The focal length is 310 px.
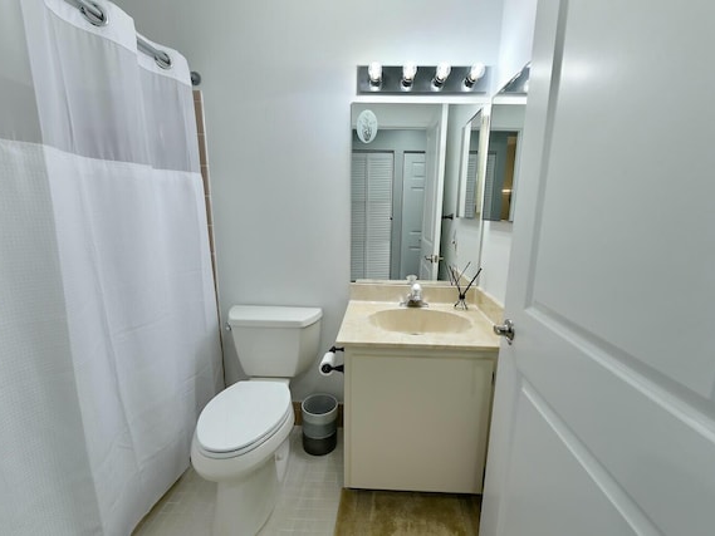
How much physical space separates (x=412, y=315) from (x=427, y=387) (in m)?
0.40

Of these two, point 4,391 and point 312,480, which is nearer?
point 4,391

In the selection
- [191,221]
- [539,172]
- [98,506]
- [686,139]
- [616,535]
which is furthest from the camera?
[191,221]

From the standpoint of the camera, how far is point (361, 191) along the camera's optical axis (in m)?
1.61

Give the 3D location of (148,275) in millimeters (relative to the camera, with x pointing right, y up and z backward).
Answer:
(-805, -29, -1237)

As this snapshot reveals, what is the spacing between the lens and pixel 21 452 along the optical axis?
2.83 ft

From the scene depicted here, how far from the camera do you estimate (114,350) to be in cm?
113

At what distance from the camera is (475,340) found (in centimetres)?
117

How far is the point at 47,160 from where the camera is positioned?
0.87m

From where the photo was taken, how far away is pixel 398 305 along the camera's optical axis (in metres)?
1.61

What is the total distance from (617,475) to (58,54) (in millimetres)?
1658

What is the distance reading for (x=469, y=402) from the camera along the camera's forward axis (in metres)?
1.20

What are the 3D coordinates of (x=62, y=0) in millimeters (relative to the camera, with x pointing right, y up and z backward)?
(-847, 770, -926)

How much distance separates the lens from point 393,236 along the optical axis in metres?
1.65

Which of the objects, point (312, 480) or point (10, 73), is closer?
point (10, 73)

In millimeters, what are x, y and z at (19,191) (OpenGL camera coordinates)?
(-876, 199, -839)

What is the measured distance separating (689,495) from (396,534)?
1.17 m

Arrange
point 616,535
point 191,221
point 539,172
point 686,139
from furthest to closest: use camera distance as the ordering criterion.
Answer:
point 191,221 → point 539,172 → point 616,535 → point 686,139

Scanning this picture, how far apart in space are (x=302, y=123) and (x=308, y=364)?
1.25 metres

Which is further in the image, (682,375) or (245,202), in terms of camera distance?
(245,202)

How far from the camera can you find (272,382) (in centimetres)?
148

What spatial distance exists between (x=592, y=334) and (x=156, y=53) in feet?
5.72

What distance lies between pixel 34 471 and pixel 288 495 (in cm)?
92
